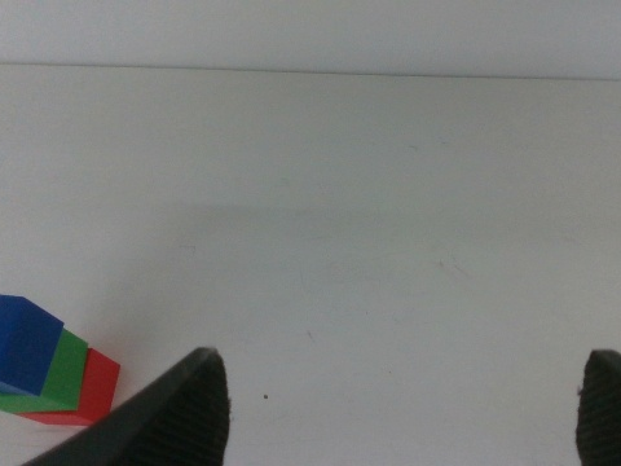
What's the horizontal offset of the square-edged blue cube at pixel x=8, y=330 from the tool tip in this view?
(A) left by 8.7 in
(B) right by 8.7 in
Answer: (A) left by 8.7 in
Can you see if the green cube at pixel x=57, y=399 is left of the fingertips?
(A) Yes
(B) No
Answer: (A) Yes
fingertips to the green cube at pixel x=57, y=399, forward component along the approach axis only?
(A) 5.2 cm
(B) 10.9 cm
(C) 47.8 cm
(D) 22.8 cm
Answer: (D) 22.8 cm
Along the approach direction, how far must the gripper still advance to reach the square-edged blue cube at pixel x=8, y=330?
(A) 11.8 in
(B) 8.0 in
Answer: (B) 8.0 in
